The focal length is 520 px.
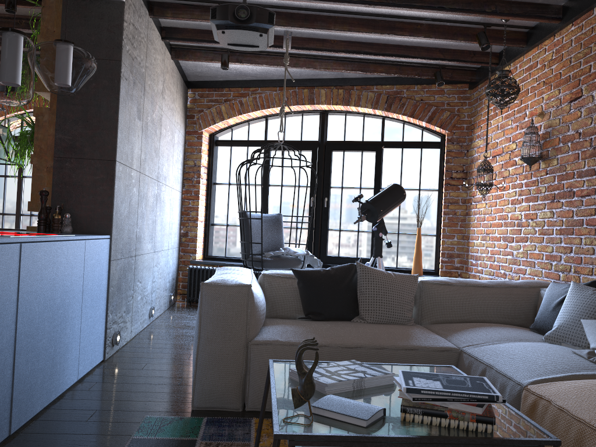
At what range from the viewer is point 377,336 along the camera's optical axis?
2783mm

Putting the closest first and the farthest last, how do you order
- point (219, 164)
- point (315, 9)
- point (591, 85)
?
point (591, 85)
point (315, 9)
point (219, 164)

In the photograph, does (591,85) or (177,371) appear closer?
(177,371)

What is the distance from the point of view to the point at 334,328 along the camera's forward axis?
9.49 ft

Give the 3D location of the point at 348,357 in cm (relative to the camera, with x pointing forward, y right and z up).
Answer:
(264, 26, -67)

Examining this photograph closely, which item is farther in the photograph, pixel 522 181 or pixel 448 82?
pixel 448 82

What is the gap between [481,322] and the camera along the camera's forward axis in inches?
134

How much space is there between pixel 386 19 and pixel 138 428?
3.59 meters

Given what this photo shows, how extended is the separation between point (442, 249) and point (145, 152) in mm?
3280

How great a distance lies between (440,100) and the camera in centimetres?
571

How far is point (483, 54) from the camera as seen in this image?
16.0 feet

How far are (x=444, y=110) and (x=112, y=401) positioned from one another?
4.50m

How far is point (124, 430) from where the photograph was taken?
2.31 meters

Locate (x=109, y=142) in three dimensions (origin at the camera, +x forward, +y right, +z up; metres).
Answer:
(3.45, -1.26, 0.56)

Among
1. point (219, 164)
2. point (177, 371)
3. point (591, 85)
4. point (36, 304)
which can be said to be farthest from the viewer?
point (219, 164)

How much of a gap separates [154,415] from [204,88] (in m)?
4.67

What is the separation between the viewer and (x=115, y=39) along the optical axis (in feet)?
11.3

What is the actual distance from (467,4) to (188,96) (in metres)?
3.68

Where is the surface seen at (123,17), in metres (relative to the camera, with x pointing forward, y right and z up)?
(3.46, -1.17, 1.40)

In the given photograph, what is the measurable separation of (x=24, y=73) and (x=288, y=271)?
192 cm

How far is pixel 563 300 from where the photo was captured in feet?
9.57

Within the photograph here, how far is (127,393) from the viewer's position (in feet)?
9.25

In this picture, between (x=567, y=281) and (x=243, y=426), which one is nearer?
(x=243, y=426)
